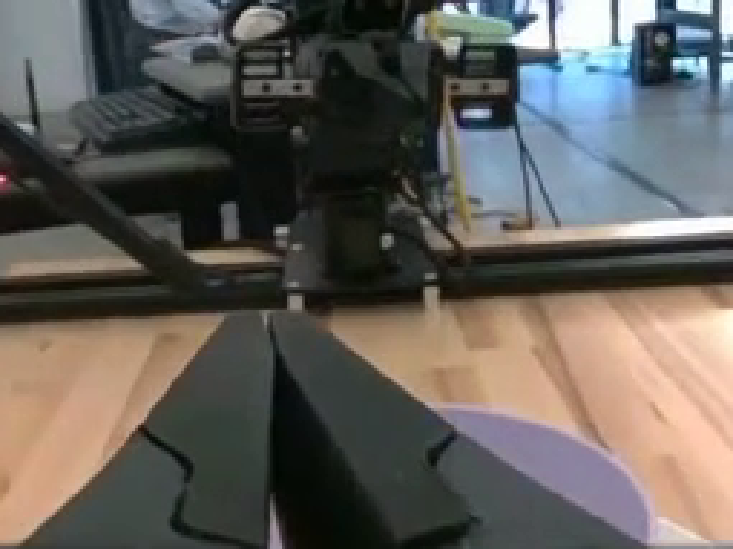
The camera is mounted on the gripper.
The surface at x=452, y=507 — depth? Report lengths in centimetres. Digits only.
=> 6.7
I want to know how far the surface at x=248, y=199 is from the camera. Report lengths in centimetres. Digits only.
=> 107.7
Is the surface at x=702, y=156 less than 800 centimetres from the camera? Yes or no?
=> yes
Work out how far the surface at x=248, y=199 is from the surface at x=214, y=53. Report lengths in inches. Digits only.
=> 14.5
